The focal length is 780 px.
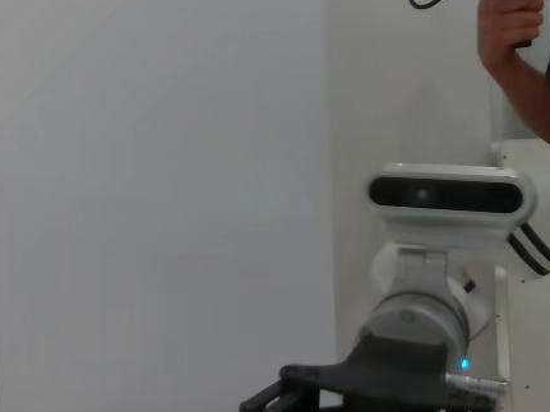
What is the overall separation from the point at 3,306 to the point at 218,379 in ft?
0.83

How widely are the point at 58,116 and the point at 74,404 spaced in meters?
0.32

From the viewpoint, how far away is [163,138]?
84.8cm

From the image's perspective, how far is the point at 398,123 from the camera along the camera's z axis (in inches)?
57.28

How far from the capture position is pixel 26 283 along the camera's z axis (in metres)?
0.86

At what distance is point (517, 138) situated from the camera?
5.396ft

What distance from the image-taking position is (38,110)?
85.3cm

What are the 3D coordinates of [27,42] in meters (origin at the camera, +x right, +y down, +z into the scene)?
(-0.274, -0.181, 0.849)

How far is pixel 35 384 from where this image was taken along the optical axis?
33.97 inches

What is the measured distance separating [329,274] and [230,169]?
6.18 inches

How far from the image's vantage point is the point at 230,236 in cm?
84.7

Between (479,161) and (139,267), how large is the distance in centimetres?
84.6

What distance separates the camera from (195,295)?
853 mm

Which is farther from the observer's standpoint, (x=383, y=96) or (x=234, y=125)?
(x=383, y=96)

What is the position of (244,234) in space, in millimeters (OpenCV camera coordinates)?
(-33, 31, 846)

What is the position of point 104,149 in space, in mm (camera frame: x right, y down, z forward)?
(-189, -62, 852)

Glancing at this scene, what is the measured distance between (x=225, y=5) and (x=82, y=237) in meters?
0.30

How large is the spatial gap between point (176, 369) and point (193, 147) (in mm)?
246

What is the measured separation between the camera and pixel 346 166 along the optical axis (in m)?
1.44
